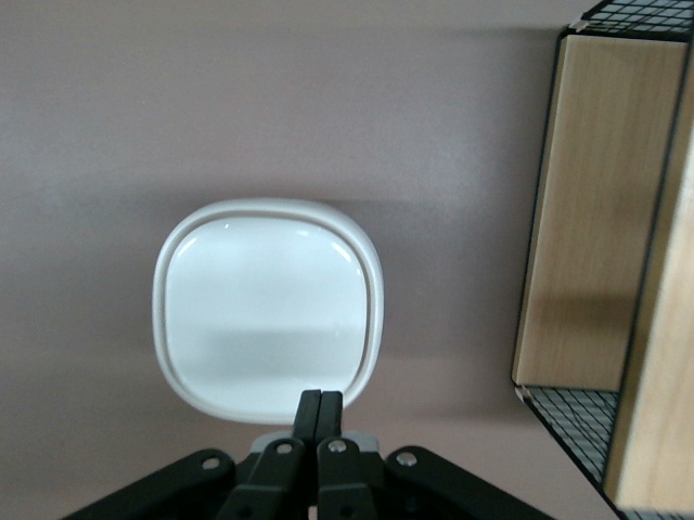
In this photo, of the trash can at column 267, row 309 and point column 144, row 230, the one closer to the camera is the trash can at column 267, row 309.
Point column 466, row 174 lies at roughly 0.35 m from the camera.
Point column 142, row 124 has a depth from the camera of 0.35 m.
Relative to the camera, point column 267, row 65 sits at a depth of 0.34 m.
